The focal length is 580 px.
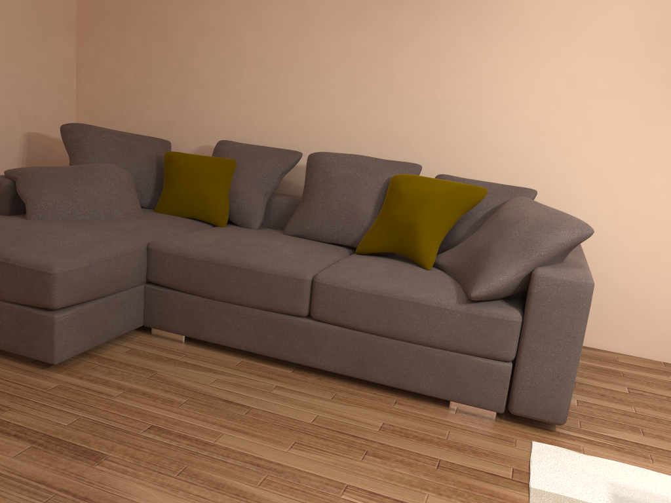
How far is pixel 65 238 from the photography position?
3.00 metres

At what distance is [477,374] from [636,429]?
85 cm

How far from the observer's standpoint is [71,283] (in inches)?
108

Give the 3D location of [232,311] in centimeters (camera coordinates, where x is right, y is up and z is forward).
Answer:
(-55, -32, 311)

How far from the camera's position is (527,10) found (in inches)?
146

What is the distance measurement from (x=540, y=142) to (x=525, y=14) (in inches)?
32.2

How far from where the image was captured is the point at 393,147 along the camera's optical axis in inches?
163

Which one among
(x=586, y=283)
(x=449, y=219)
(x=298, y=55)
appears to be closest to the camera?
(x=586, y=283)

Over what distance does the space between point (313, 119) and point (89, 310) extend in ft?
7.14

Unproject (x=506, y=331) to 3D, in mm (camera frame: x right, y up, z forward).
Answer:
(778, -362, 2639)

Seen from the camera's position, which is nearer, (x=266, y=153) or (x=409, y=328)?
(x=409, y=328)

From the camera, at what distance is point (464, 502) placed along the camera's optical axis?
2119 mm

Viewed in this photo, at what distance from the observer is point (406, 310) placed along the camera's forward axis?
2.77 metres

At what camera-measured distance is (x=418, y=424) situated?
2.64 m

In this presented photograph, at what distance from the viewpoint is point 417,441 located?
250 cm

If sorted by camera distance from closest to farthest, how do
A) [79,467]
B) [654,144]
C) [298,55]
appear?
[79,467]
[654,144]
[298,55]

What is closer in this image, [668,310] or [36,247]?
[36,247]

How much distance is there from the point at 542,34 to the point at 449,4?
2.10 feet

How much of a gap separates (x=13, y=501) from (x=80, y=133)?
2.78 metres

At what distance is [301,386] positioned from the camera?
290cm

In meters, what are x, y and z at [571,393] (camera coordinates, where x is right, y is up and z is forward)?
(1.06, -0.64, 2.61)

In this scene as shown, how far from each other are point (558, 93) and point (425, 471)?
2.60m
